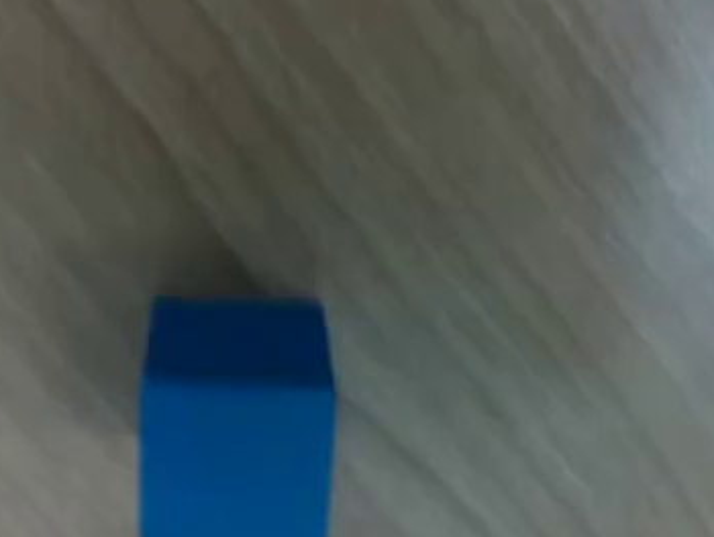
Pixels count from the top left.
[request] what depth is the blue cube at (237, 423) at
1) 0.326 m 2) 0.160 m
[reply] 2
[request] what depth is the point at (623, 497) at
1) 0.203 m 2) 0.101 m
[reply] 1
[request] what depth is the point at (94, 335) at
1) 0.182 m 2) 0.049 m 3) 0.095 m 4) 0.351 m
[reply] 1
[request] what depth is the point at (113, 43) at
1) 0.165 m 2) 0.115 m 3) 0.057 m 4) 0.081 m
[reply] 1
